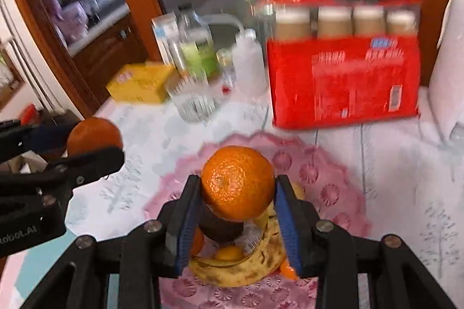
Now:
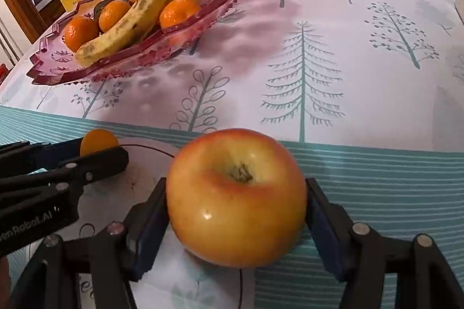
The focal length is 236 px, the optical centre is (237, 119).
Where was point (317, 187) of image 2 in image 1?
on the gripper
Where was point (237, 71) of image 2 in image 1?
hidden
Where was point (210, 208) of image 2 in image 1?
out of view
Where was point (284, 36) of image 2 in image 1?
hidden
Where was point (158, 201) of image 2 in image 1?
on the gripper
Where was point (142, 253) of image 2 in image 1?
on the gripper
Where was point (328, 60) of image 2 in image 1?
hidden
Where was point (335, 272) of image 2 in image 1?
on the gripper
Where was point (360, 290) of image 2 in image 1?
on the gripper
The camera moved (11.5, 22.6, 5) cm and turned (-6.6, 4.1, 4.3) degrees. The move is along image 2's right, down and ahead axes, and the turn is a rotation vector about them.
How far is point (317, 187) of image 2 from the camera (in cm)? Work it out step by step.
In image 1: it moves with the camera, so can't triangulate
Depth by eye ≈ 10.1 cm
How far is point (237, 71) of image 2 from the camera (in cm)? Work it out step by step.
In image 1: hidden, so can't triangulate
Depth by eye ≈ 20.0 cm
